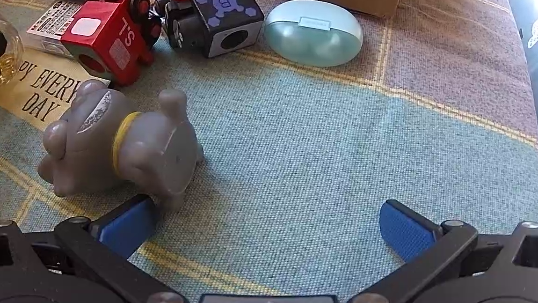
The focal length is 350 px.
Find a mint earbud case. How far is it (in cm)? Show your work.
Pixel: (313, 32)
Endpoints: (264, 24), (363, 42)
Apparent span = √((363 − 264)² + (42 − 24)²) = 101 px
Physical span ≈ 5.9 cm
Depth = focal length × physical span ÷ apparent span = 350 × 5.9 ÷ 101 = 20.4 cm
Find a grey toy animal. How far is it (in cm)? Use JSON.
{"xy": [125, 140], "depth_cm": 13.0}
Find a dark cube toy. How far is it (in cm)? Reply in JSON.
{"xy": [214, 18], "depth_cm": 18.4}
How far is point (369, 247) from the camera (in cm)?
14.2
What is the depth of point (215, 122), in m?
0.18
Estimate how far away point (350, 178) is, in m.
0.16
